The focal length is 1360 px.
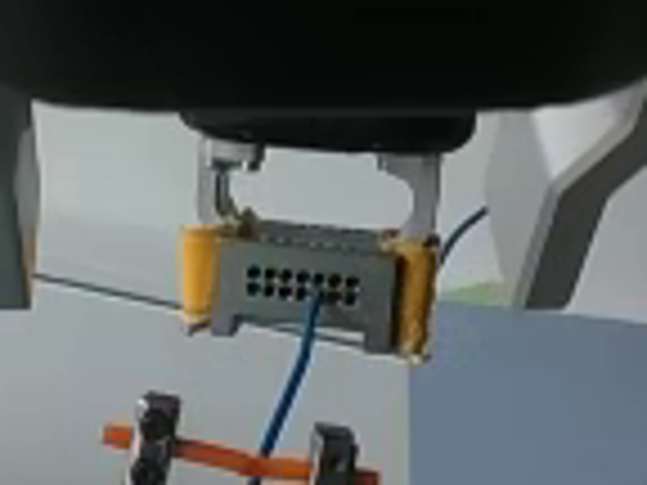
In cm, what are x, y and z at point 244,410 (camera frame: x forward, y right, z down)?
(106.0, -6.1, 13.1)

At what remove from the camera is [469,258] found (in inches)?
49.84

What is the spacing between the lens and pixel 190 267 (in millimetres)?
342

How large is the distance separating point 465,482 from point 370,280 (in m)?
0.494

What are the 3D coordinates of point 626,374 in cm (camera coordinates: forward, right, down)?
(98.5, 20.9, 9.2)

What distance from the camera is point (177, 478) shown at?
3.522 feet

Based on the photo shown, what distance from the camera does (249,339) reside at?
1051 millimetres

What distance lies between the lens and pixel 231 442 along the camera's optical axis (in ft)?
3.494

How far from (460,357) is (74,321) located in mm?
298

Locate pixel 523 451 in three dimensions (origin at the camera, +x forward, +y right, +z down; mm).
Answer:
(868, 122, 129)

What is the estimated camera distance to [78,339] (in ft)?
3.456

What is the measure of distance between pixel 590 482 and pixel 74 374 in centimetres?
41.6

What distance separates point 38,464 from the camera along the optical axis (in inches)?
42.11

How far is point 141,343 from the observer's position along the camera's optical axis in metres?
1.053

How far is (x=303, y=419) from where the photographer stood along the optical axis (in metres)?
1.061
